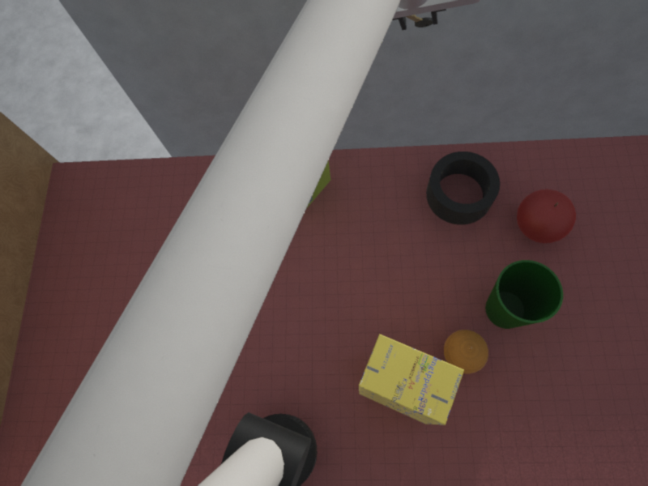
Q: Can you estimate how far the box near column 410, row 381 is from the spot at pixel column 428, row 151 (millimeters)?
A: 435 mm
Q: How far from the camera would you say the cup near column 524, row 295 is (millimeters)?
A: 721 mm
Q: Which is nearer to us in this shot, the spot at pixel column 351, row 130 or the box near column 410, row 381?
A: The box near column 410, row 381
Q: Find the depth of the spot at pixel column 92, row 391. [millimeters]
A: 202 mm
